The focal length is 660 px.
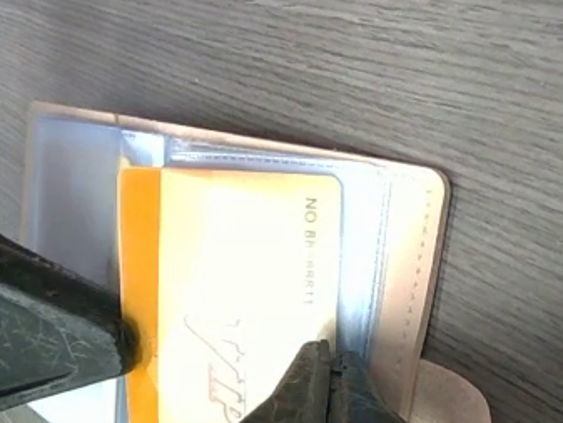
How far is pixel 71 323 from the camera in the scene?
158 mm

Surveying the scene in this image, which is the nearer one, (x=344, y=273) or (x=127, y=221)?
(x=344, y=273)

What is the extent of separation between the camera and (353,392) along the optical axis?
10.9 centimetres

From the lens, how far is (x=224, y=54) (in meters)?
0.185

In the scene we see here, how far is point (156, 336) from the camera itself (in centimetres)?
17.0

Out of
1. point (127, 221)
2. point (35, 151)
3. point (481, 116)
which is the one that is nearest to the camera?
point (481, 116)

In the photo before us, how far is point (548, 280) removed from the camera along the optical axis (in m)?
0.115

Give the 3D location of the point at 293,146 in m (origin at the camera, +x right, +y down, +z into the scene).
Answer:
(0.003, -0.015, 0.156)

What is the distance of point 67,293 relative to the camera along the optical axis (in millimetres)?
165

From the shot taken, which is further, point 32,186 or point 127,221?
point 32,186

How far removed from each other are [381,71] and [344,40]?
1.3cm

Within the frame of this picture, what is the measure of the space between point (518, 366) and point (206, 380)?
0.261 ft

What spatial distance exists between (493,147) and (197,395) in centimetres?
9.6

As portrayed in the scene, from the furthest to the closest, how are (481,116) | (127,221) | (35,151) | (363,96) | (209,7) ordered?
1. (35,151)
2. (209,7)
3. (127,221)
4. (363,96)
5. (481,116)

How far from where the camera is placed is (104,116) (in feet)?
0.735

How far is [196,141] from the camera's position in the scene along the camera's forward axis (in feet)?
0.588

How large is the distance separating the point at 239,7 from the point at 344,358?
0.098 metres

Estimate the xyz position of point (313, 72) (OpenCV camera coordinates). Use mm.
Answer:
(8, -33, 160)

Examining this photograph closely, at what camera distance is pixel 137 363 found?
0.172m

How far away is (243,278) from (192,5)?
85 millimetres

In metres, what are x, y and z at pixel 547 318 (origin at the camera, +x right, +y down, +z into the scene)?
(0.049, 0.020, 0.115)

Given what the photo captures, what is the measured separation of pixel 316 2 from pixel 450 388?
9.3 cm
